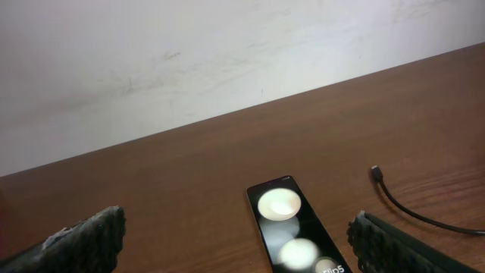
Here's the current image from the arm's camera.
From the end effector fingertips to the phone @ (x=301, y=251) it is 19.6 cm.
